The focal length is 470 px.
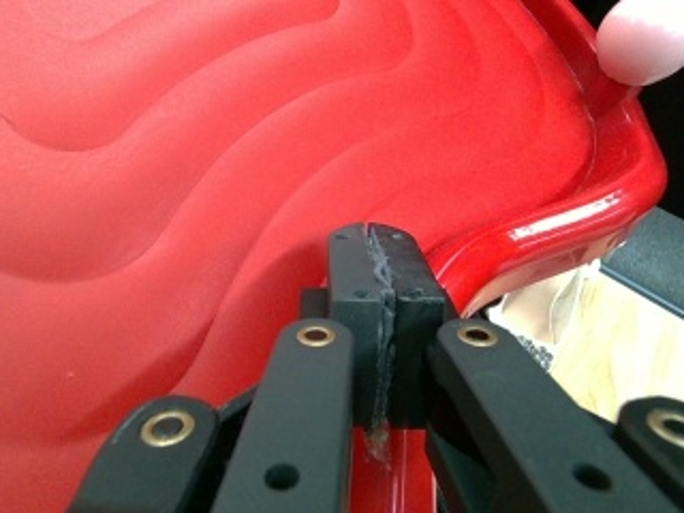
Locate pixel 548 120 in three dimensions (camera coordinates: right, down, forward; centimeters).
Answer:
(7.6, -5.0, 17.4)

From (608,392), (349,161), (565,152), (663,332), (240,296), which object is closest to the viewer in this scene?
(240,296)

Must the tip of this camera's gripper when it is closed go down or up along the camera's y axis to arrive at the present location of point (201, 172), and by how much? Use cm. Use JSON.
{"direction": "up", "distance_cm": 2.5}

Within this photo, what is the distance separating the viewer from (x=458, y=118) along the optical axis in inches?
6.35

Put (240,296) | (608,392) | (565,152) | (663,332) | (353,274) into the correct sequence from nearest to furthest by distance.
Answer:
(353,274), (240,296), (565,152), (608,392), (663,332)

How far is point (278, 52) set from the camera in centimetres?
14.2

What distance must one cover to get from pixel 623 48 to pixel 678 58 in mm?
18

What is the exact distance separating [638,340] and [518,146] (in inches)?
16.69

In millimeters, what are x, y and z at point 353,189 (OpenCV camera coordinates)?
(3, -20, 138)

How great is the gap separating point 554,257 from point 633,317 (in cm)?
45.2

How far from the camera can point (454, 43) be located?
171mm

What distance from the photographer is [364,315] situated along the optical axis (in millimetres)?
80

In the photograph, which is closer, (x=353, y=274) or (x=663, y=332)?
(x=353, y=274)

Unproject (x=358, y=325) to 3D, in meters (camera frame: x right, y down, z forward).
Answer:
(0.003, 0.012, 0.080)

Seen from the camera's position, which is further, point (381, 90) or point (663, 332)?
point (663, 332)

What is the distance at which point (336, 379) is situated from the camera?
63 mm

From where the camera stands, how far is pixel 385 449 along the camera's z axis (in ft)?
0.281

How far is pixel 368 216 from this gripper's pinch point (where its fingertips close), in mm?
29

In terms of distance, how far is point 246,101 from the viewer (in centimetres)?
13.4

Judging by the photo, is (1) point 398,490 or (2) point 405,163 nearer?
(1) point 398,490

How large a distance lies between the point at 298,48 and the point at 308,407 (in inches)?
4.79

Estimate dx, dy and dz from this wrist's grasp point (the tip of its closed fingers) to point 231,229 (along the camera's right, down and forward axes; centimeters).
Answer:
(-3.4, -0.9, 1.1)

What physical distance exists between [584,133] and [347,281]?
0.137 metres

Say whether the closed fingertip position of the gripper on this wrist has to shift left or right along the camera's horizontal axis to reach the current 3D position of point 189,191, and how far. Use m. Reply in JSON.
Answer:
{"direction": "left", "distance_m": 0.045}

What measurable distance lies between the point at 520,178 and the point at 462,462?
113 mm

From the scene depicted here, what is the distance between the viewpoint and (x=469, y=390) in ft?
0.207

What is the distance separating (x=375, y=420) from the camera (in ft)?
0.278
